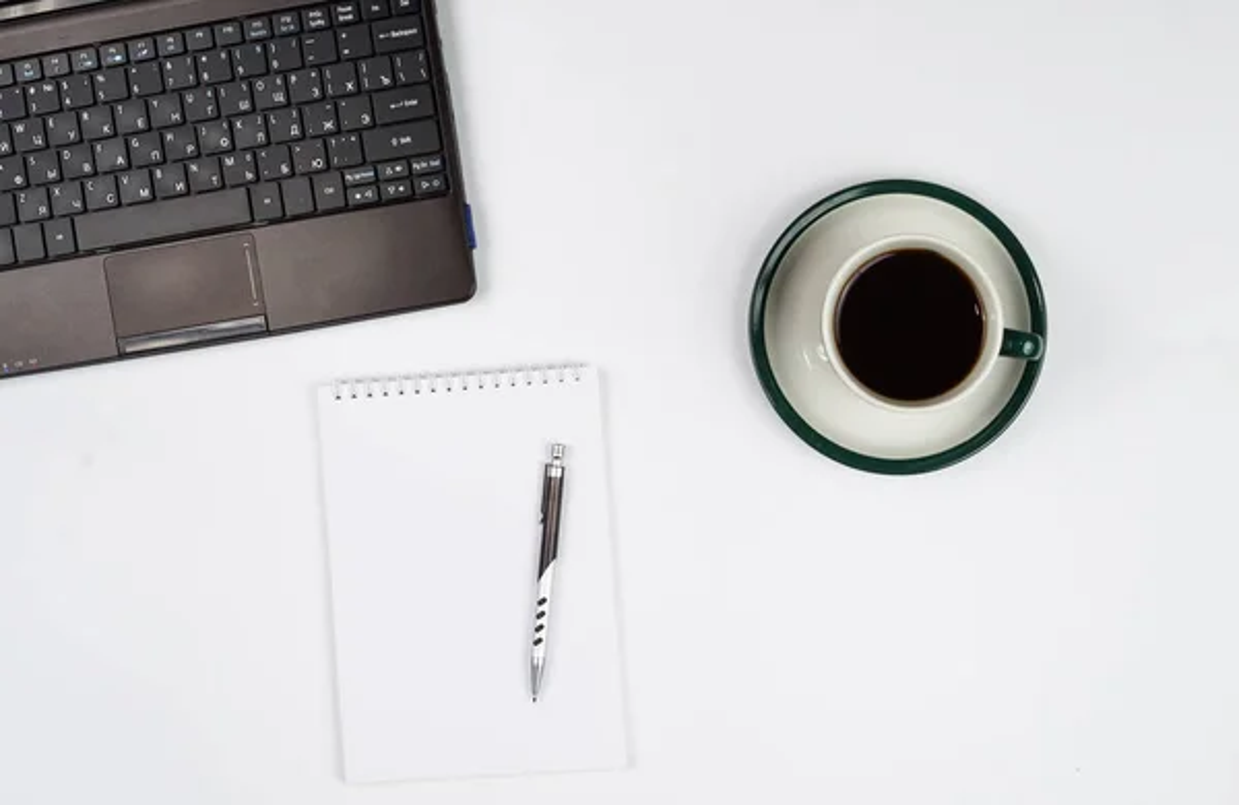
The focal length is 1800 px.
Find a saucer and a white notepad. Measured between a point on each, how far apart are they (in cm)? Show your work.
Saucer: at (806, 347), depth: about 91.9 cm
White notepad: at (467, 574), depth: about 96.4 cm
Difference across the image: about 21.3 cm
Depth difference = 96.4 - 91.9 = 4.5 cm
Distance = sqrt(difference across the image^2 + depth difference^2) = sqrt(21.3^2 + 4.5^2) = 21.8 cm
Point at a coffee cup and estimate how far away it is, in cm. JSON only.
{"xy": [917, 325], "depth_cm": 89.3}
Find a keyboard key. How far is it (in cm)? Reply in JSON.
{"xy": [164, 219], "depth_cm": 94.8}
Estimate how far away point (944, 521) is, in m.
0.961
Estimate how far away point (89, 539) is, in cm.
97.9
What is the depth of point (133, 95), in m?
0.946
